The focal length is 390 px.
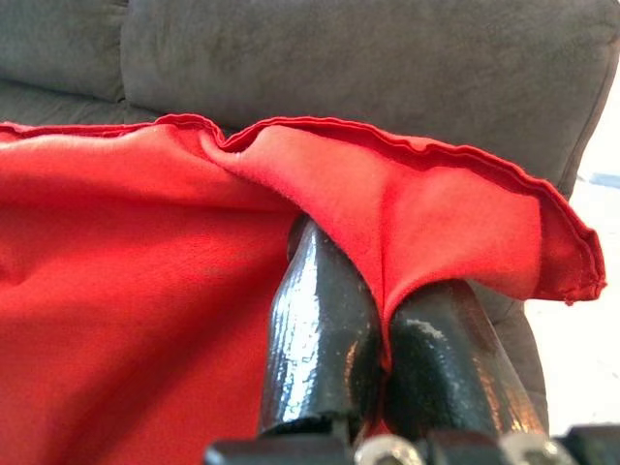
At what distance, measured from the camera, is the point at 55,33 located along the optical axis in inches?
27.01

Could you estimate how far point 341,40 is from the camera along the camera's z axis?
1.455ft

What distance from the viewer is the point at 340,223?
61 mm

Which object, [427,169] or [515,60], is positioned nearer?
[427,169]

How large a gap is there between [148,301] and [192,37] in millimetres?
540

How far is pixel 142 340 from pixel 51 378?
0.091 ft

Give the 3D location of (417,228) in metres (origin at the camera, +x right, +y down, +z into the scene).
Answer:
(0.017, 0.000, 0.063)

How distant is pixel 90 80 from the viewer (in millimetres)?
699

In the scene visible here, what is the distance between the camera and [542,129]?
0.391 metres

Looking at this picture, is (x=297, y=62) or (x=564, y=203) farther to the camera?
(x=297, y=62)

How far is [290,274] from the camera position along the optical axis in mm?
62

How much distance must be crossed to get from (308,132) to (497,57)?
1.263 ft

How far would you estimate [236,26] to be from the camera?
0.505m

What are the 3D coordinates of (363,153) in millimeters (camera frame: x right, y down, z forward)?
(10, -14, 75)

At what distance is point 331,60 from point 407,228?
43.3 cm

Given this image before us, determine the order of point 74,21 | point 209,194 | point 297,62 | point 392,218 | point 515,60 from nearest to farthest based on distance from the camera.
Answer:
point 392,218, point 209,194, point 515,60, point 297,62, point 74,21

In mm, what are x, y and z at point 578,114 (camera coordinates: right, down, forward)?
(267, -111, 386)

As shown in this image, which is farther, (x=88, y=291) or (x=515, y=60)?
(x=515, y=60)

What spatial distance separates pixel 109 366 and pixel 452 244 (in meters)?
0.091

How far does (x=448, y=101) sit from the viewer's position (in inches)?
16.05

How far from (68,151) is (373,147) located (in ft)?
0.249

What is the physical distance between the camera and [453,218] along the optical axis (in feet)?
0.211

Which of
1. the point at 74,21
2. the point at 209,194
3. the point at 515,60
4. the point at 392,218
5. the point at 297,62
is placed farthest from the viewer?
the point at 74,21
